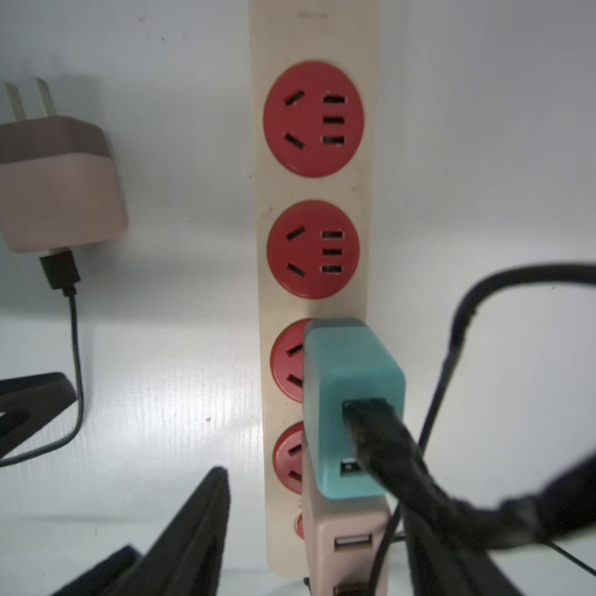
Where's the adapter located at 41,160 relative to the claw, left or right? The adapter located at 41,160 lies to the gripper's left.
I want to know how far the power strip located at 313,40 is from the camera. Measured from the camera, the power strip located at 313,40 is 119mm away.
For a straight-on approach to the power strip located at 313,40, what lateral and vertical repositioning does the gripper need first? To face the power strip located at 313,40 head-on, the hand should translate 1mm to the left and 110mm up.
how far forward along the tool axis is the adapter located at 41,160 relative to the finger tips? Along the gripper's pointing direction, the adapter located at 41,160 lies ahead of the fingertips by 72mm.
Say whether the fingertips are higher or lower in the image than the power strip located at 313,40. In the image, the fingertips appear lower than the power strip located at 313,40.
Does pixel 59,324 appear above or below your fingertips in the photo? In the photo, pixel 59,324 is above the fingertips.
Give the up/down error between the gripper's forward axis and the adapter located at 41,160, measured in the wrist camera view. Measured in the wrist cam image, the adapter located at 41,160's vertical distance from the end effector's aim line is 73mm up.
